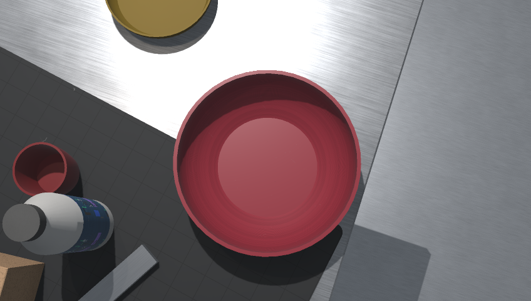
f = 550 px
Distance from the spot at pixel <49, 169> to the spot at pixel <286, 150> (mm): 259
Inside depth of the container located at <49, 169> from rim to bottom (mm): 45
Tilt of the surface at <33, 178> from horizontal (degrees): 82
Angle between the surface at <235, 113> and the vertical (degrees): 55
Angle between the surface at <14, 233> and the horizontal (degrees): 0
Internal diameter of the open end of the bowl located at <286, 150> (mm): 180
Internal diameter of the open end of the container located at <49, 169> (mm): 51
